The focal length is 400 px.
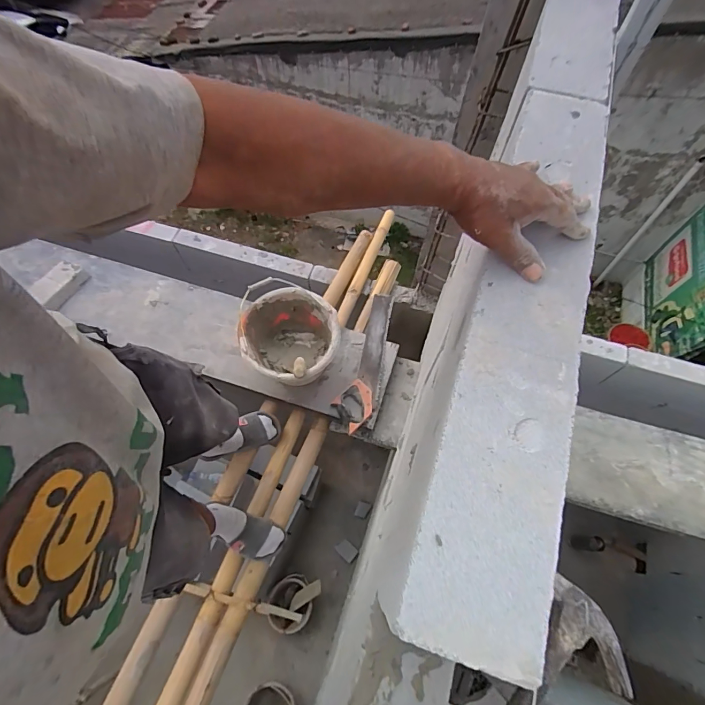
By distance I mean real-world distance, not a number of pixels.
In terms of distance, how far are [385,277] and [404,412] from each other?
58.1 cm

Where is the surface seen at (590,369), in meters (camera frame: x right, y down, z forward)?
(0.926, 0.068, 1.568)

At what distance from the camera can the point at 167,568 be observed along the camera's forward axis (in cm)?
62.5

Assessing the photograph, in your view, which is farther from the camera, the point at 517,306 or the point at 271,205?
the point at 517,306

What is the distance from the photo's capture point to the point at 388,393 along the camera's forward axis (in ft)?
4.429

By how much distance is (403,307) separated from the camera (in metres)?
1.606

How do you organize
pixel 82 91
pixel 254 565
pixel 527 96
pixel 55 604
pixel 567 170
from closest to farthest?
pixel 82 91
pixel 55 604
pixel 567 170
pixel 527 96
pixel 254 565

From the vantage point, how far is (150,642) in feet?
3.564

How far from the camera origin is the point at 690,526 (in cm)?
118.7

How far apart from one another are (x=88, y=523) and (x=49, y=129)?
24.1 centimetres

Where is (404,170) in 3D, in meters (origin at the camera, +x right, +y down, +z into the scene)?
(0.039, -0.137, 0.303)

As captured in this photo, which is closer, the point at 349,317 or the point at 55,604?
the point at 55,604

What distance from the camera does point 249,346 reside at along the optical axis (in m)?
1.139

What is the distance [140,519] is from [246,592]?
92.8 centimetres

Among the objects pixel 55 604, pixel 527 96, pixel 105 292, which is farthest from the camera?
pixel 105 292

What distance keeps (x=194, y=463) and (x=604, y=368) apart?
2.137 metres

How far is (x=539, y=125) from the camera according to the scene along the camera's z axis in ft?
1.564

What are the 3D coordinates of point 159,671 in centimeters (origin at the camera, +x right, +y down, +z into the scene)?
(-50.8, 83.7, 106.0)

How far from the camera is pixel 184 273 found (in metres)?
1.873

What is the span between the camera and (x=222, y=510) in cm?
111.5

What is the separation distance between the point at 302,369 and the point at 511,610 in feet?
2.697

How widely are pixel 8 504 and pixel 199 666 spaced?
1.119 metres

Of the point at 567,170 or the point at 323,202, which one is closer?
the point at 323,202
